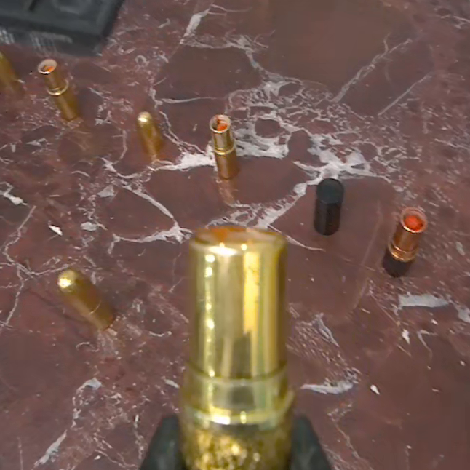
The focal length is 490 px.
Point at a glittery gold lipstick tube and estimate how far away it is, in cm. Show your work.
Pixel: (234, 402)
Opposite edges: (180, 414), (290, 418)
Apparent size = sqrt((290 - 180)^2 + (418 - 414)^2) = 110 px
Physical size ≈ 1.8 cm
Distance = focal length * physical size / apparent size = 490 * 1.8 / 110 = 8.0 cm
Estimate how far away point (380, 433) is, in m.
0.304
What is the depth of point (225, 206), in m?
0.401
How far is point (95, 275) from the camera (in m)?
0.380
